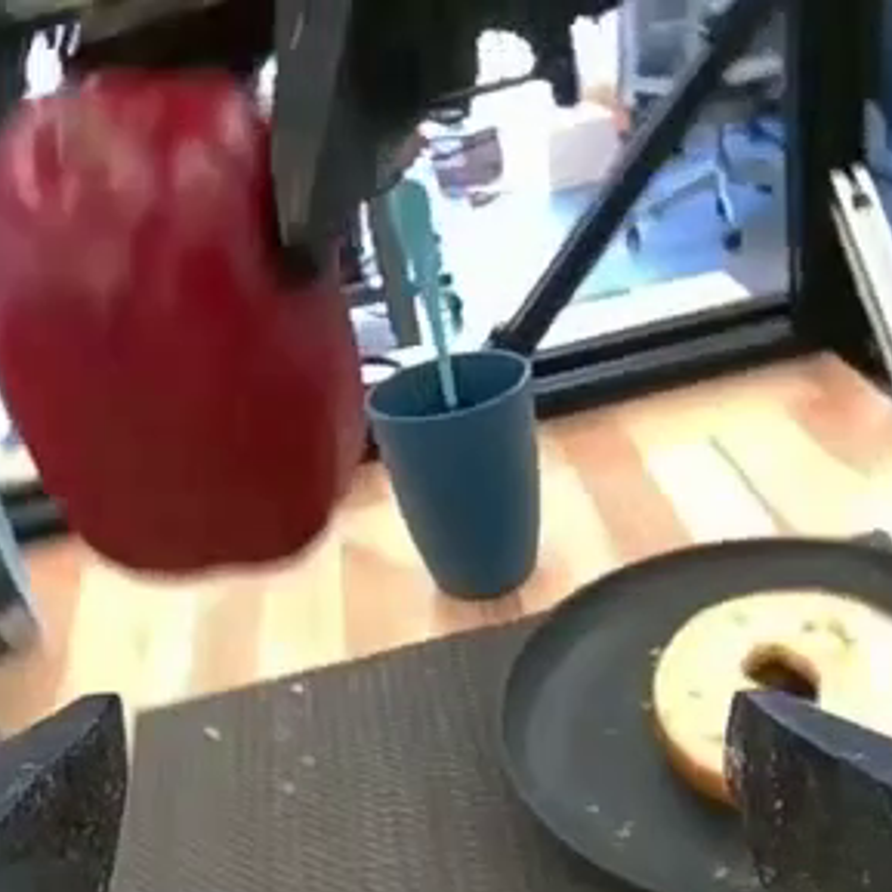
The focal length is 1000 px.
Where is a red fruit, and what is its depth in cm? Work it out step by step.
Position in the image: (180, 375)
Opposite edges: (81, 82), (249, 560)
Span in pixels = √((249 - 81)² + (560 - 82)²) = 507 px
Actual span ≈ 8.1 cm
Distance = focal length × actual span / span in pixels = 1000 × 8.1 / 507 = 16.0 cm
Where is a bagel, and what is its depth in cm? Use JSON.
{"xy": [804, 643], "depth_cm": 36.7}
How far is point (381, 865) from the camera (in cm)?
36.6
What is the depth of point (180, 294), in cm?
15.2
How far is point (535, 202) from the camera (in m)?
3.714
